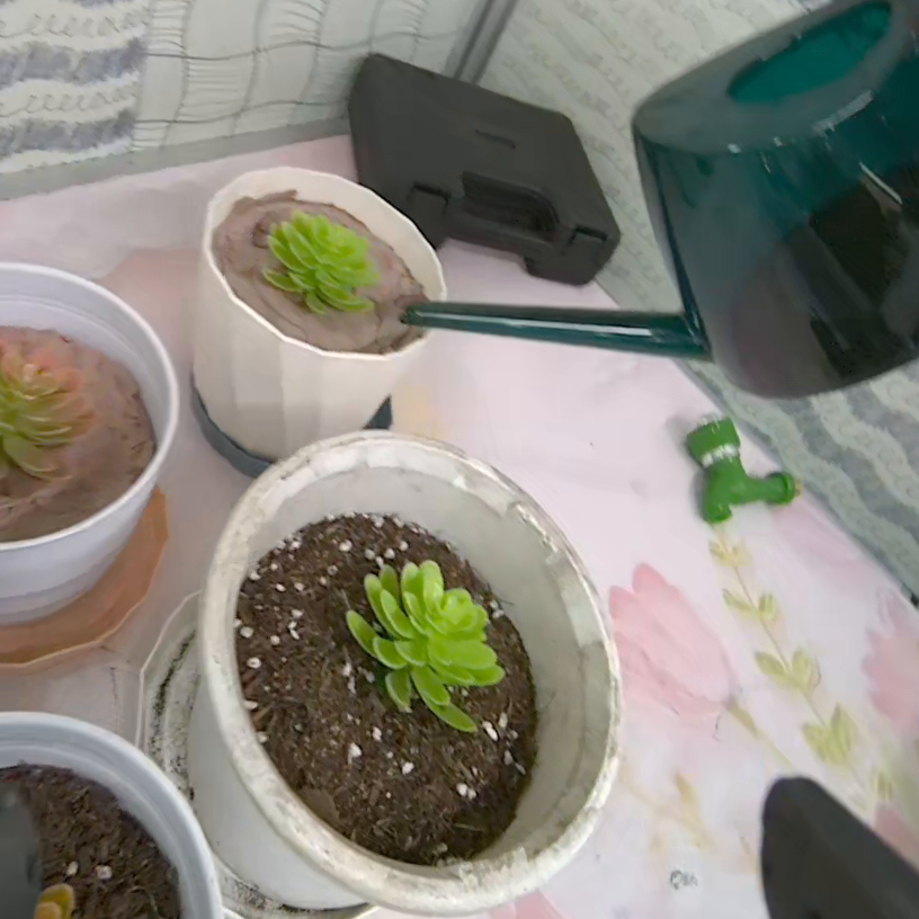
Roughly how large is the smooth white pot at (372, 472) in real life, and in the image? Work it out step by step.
Real span ≈ 16.4 cm
Opposite edges: (395, 908), (419, 439)
Span in pixels = √((419 − 395)² + (908 − 439)²) = 470 px
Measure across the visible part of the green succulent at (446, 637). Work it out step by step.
Real span ≈ 4.6 cm
Opposite edges: (386, 674), (486, 614)
Span in pixels = √((486 − 386)² + (674 − 614)²) = 117 px
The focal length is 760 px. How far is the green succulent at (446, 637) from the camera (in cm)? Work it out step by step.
Distance = focal length × real span / span in pixels = 760 × 4.6 / 117 = 29.9 cm
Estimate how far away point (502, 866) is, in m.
0.24
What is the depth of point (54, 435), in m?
0.30
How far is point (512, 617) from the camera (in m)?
0.35
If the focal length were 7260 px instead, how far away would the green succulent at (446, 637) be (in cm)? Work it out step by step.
Distance = focal length × real span / span in pixels = 7260 × 4.6 / 117 = 285.4 cm
